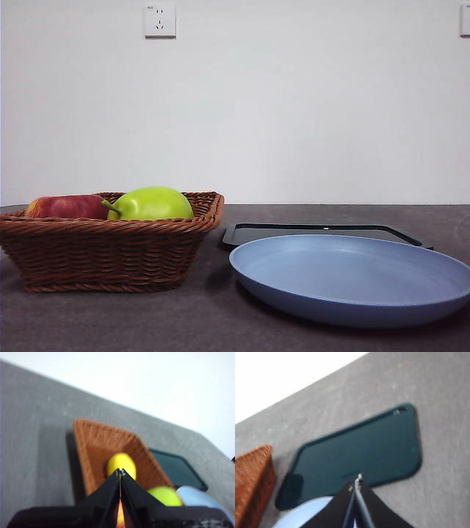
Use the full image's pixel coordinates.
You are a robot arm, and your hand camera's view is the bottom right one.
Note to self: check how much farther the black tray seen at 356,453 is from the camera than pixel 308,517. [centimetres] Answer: 5.6 centimetres.
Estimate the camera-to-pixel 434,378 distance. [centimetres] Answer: 44.3 centimetres.
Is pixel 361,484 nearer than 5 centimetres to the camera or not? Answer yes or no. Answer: No.
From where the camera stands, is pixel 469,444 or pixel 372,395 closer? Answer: Pixel 469,444.
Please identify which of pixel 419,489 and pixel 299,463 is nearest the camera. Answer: Pixel 419,489.
